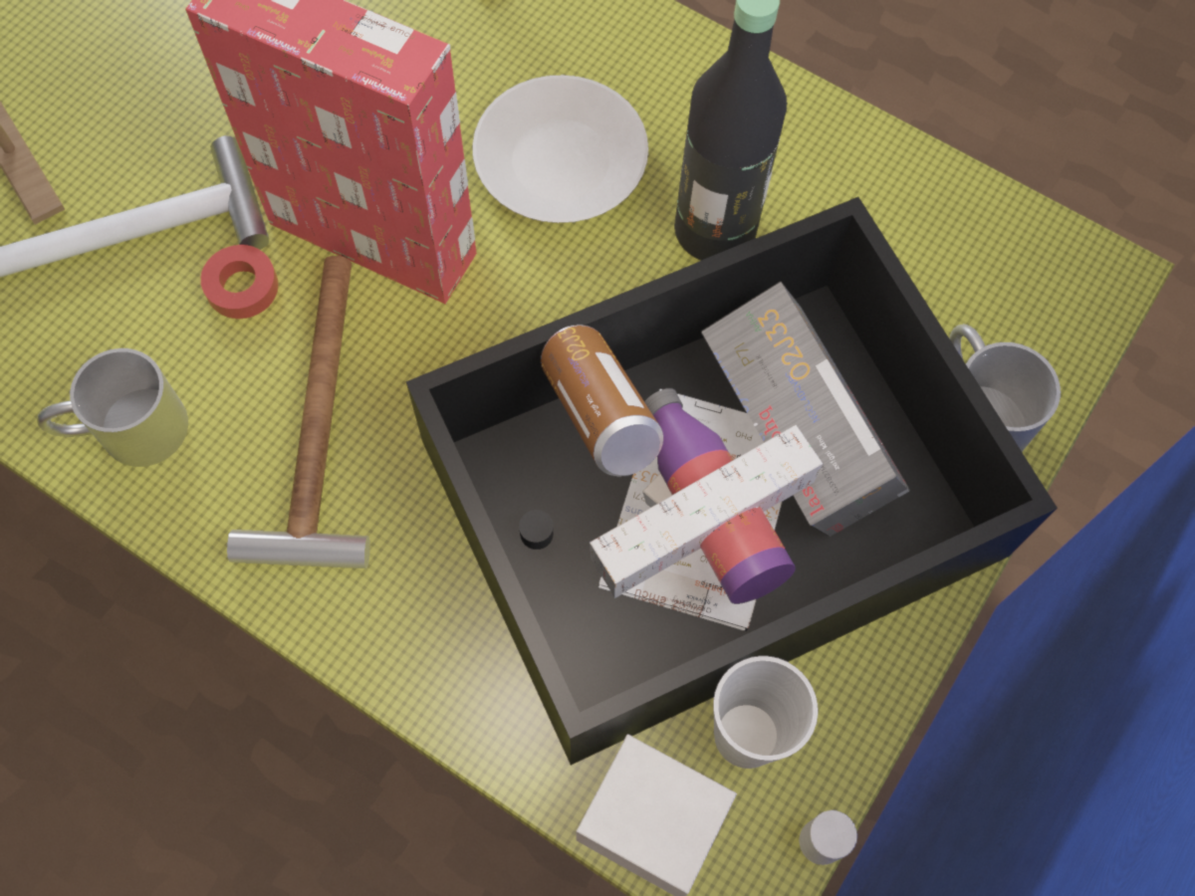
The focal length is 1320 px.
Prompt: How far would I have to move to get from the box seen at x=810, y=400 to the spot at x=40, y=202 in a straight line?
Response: The distance is about 28.0 inches.

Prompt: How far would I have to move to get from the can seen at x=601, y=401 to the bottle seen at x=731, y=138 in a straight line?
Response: The distance is about 9.5 inches.

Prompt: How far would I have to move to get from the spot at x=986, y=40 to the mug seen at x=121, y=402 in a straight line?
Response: The distance is about 74.7 inches.

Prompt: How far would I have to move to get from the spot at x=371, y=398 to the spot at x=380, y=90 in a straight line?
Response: The distance is about 12.1 inches.

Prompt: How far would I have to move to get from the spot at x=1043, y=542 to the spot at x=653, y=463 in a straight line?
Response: The distance is about 47.1 inches.

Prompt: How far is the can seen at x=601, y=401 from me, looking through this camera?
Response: It's about 37.5 inches away.

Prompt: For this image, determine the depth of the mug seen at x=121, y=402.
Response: Close to 44.5 inches.

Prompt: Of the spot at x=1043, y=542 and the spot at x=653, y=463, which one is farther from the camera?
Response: The spot at x=1043, y=542.

